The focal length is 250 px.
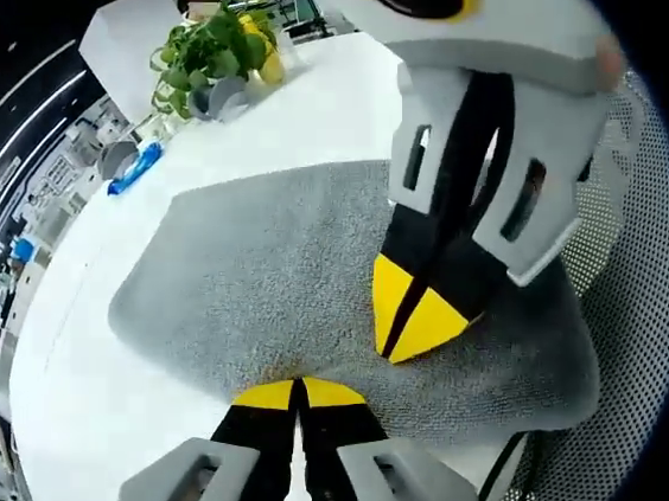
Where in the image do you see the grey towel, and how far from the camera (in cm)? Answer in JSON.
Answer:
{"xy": [256, 274], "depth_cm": 16.2}

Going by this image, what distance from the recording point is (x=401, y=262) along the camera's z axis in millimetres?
100

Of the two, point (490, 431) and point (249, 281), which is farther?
point (249, 281)

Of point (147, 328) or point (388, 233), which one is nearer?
point (388, 233)

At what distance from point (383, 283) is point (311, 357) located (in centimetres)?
5.3

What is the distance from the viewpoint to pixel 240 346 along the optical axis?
0.129 m

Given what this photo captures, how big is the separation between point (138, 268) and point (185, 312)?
123 millimetres

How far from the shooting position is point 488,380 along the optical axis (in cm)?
9.4

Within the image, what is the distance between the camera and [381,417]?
94mm

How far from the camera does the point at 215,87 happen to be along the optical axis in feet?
1.216

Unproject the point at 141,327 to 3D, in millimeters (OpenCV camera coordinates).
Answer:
(-168, 66, 164)

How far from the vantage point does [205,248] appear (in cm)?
19.6

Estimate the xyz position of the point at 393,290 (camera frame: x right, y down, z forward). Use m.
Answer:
(0.025, 0.017, 0.105)

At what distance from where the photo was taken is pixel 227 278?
16.5 cm

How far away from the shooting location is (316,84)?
0.424 meters

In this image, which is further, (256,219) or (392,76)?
(392,76)

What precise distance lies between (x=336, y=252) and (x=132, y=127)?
11.471ft

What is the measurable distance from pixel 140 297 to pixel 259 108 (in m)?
0.403
